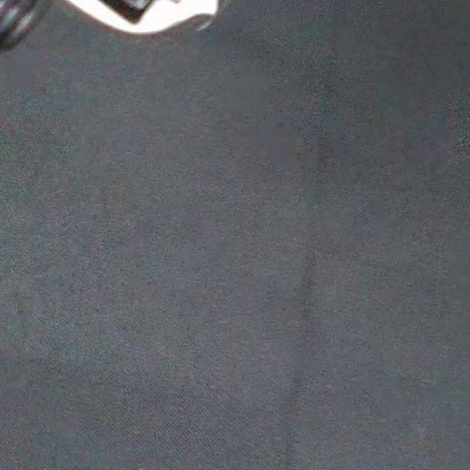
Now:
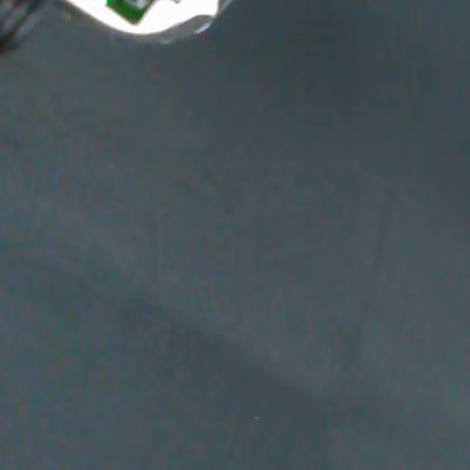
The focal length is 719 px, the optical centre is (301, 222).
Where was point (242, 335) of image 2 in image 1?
[94, 348]
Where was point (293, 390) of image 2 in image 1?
[205, 406]
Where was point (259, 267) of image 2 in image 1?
[109, 239]
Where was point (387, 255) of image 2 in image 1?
[337, 170]
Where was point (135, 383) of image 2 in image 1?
out of view
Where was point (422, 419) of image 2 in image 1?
[451, 389]
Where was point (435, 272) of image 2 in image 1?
[423, 174]
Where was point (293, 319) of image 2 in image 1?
[186, 300]
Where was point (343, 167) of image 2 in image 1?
[234, 68]
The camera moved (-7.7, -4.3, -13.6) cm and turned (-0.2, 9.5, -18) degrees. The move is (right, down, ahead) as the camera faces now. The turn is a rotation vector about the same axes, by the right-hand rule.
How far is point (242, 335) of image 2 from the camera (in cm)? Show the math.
In image 1: (94, 348)
Lens distortion: small
With the camera's turn undone = (94, 348) rotated by (0.2, -9.5, 18) degrees = (-72, 260)
Shift in x = -72 - 242 = -314 px
Pixels from centre = -72 - 301 = -373 px
Depth = (focal length * move right - pixels from centre * move ahead) / shift = (719 * (-7.7) - (-373) * (-13.6)) / (-314) = (-5536.3 - 5072.8) / (-314) = -10609.1 / (-314) = 33.8 cm
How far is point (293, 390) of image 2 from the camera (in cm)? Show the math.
In image 1: (205, 406)
Lens distortion: small
With the camera's turn undone = (205, 406) rotated by (0.2, -9.5, 18) degrees = (27, 352)
Shift in x = 27 - 293 = -266 px
Pixels from centre = 27 - 301 = -274 px
Depth = (focal length * move right - pixels from centre * move ahead) / shift = (719 * (-7.7) - (-274) * (-13.6)) / (-266) = (-5536.3 - 3726.4) / (-266) = -9262.7 / (-266) = 34.8 cm
